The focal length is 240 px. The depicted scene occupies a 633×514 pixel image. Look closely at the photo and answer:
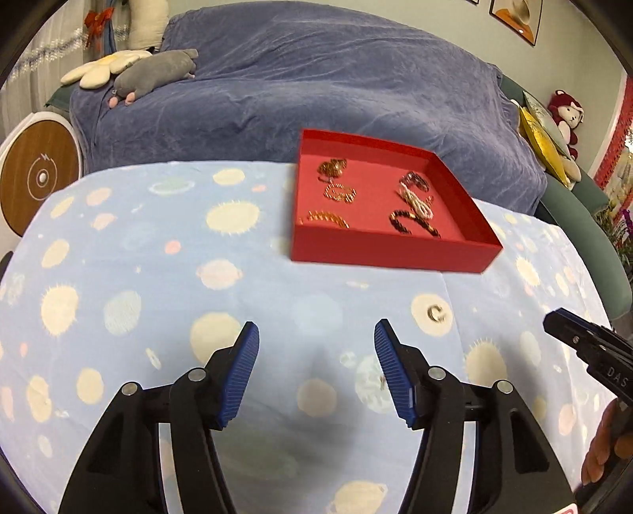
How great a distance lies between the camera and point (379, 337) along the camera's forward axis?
0.113 m

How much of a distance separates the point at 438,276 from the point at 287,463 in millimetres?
238

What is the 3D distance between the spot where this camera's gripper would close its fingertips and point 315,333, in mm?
67

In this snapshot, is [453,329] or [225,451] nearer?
[225,451]

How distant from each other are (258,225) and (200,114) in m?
0.676

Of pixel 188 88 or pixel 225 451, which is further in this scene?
pixel 188 88

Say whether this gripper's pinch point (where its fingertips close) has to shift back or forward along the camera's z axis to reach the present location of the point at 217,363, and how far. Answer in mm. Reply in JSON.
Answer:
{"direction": "back", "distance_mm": 51}

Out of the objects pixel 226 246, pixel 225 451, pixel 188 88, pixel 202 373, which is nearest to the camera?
pixel 202 373

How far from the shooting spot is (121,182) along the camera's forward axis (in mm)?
286

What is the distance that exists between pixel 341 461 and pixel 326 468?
1.1 cm

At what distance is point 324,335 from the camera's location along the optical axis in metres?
0.195

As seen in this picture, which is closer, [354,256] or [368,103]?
[354,256]

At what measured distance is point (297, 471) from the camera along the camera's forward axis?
0.404 feet

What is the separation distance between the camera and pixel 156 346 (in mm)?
161

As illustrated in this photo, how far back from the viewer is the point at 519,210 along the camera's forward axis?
0.851 meters

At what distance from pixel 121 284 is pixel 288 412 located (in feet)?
0.651

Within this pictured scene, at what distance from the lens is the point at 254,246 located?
0.242m

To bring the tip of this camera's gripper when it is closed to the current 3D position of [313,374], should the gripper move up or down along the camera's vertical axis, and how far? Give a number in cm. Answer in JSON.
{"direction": "down", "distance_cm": 4.8}

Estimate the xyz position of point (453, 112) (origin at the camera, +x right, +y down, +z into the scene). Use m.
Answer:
(0.646, -0.731, 0.872)

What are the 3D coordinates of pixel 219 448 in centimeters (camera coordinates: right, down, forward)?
(-6.8, 12.6, 12.4)

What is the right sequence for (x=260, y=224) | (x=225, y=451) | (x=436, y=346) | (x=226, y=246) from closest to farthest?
(x=225, y=451), (x=436, y=346), (x=226, y=246), (x=260, y=224)

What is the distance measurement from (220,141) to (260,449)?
0.843 meters

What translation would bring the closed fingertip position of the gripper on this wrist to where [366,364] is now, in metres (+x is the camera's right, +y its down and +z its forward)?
(0.039, 0.045, 0.052)

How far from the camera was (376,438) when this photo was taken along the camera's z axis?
144mm

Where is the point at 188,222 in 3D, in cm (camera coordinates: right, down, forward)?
(-14.9, -5.0, 25.1)

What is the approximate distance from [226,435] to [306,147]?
15.66 inches

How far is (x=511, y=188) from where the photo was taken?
31.58 inches
